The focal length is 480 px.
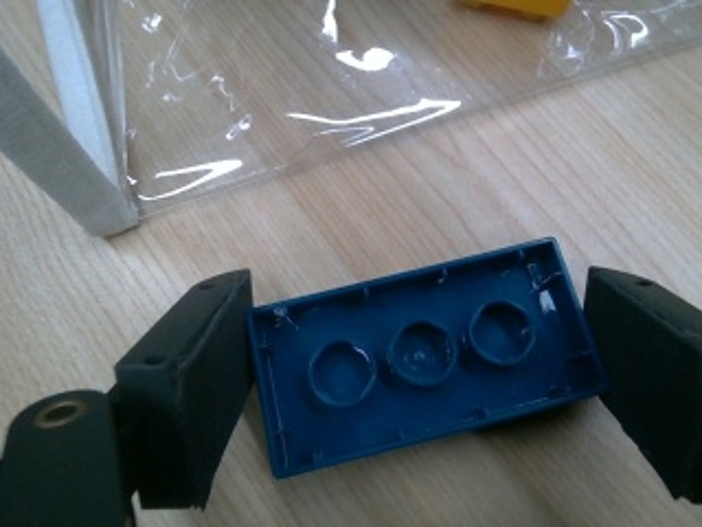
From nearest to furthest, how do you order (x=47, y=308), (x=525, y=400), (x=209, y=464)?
(x=209, y=464)
(x=525, y=400)
(x=47, y=308)

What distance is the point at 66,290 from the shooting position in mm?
112

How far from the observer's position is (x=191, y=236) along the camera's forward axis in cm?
11.5

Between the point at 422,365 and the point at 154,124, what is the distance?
9.1cm

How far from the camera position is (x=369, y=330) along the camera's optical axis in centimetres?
8.5

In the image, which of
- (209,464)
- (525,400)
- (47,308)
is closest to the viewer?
(209,464)

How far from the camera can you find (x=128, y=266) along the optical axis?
113mm

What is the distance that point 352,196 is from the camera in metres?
0.115

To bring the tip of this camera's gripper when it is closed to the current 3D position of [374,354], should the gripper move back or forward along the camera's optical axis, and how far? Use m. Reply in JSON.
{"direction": "back", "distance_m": 0.028}

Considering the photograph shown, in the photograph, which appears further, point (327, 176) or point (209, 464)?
point (327, 176)

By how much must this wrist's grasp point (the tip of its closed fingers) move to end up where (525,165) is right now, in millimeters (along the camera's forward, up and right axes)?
(3, 31, 28)

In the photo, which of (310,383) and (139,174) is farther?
(139,174)

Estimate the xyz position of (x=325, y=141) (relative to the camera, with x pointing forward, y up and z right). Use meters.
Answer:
(0.120, 0.030, -0.006)

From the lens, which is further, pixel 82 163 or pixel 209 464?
pixel 82 163

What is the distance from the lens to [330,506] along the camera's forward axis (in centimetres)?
9.6

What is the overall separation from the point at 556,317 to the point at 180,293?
80 millimetres

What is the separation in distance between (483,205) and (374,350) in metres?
0.049

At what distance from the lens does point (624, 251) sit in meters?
0.107

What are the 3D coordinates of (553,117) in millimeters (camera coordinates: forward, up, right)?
(118, 37, 52)

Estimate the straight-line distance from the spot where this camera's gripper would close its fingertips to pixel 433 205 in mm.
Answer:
21

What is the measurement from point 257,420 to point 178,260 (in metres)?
0.041

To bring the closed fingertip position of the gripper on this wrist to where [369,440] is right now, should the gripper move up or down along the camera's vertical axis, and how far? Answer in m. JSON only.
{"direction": "down", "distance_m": 0.025}

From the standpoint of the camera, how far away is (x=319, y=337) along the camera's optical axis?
85mm

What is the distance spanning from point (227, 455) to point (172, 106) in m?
0.087

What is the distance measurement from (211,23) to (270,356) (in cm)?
9.8

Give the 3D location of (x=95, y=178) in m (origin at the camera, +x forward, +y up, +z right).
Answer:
(0.100, 0.017, -0.052)

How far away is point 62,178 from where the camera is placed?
94mm
